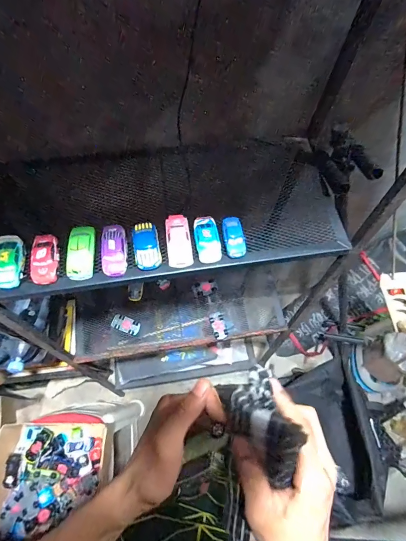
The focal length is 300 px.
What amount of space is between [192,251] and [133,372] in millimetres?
805

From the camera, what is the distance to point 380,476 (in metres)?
0.73

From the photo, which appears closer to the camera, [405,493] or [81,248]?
[81,248]

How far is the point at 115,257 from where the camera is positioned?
436mm

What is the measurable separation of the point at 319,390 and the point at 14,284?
0.81 meters

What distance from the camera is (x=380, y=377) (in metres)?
1.38

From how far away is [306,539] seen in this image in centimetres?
22.8

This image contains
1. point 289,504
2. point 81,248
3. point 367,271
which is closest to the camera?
point 289,504

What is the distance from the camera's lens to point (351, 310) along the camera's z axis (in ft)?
3.82

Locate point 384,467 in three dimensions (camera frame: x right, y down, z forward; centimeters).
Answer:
(45.0, 48.7, 74.9)

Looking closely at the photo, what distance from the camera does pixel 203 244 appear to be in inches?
17.54

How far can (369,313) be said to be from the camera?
3.708 feet

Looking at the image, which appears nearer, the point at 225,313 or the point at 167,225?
the point at 167,225

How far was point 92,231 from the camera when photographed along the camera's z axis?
0.46 metres

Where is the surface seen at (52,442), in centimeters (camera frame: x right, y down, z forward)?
(-40.7, 46.3, 81.6)

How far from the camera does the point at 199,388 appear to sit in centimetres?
24.9

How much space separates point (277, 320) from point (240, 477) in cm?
118.0

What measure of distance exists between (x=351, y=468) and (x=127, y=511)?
35.01 inches

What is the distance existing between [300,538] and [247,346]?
1048mm

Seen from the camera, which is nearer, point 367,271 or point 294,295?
point 367,271

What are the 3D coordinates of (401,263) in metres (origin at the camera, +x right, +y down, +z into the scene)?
(0.687, -0.023, 1.050)

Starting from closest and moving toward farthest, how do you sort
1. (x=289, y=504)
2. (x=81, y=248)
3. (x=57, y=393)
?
(x=289, y=504) → (x=81, y=248) → (x=57, y=393)

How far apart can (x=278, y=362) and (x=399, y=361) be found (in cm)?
48.9
